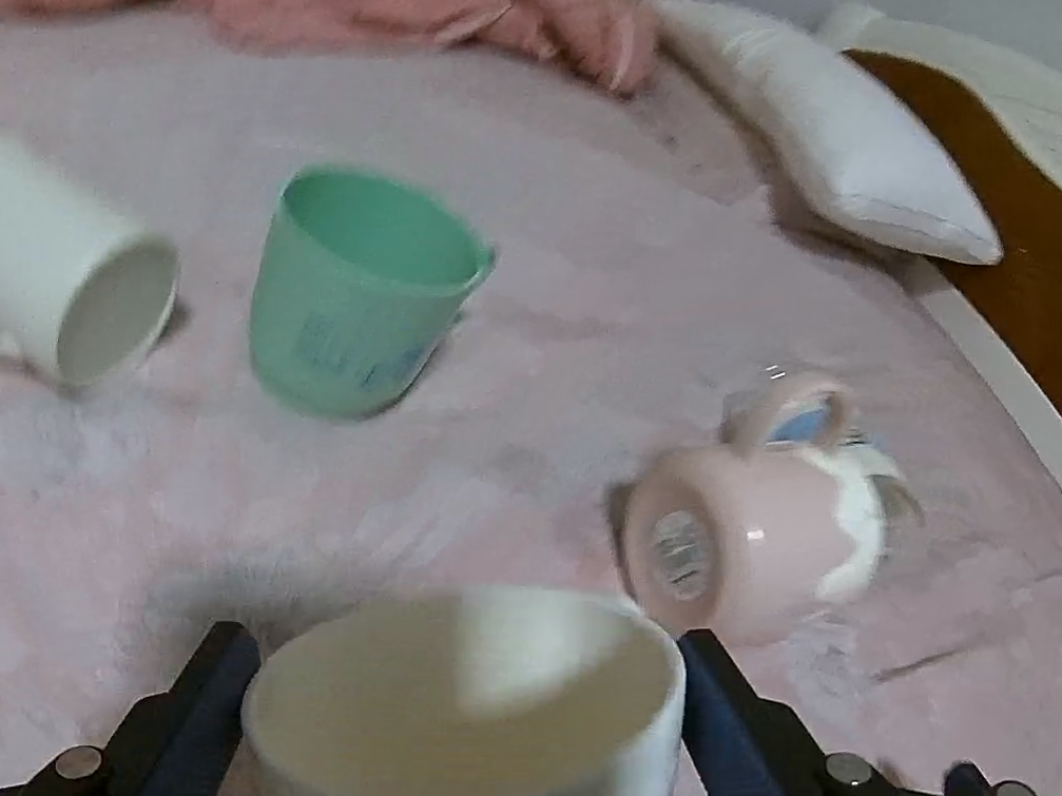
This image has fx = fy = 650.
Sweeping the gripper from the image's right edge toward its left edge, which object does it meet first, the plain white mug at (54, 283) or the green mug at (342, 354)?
The green mug
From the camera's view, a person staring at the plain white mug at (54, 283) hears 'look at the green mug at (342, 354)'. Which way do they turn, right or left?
Right
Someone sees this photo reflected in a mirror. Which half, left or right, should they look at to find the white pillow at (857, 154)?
Left
